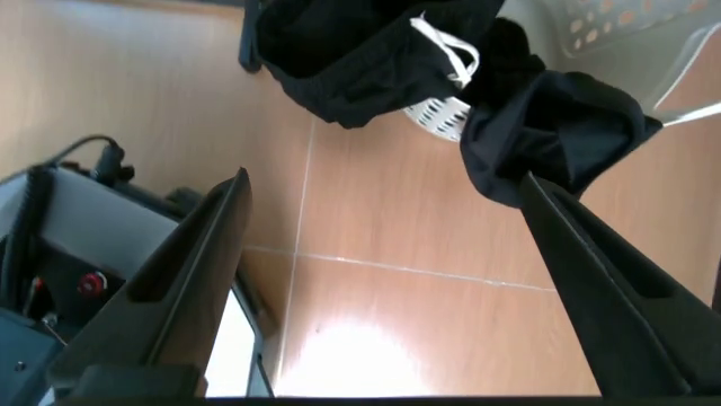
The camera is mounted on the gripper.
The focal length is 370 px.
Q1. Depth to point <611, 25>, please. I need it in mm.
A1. 555 millimetres

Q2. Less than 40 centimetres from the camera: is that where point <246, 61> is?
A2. no

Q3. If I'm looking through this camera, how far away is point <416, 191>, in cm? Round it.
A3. 71 centimetres

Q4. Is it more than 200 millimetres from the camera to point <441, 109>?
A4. yes

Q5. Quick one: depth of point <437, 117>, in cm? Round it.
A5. 51 centimetres

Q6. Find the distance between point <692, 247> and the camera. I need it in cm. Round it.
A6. 71 centimetres

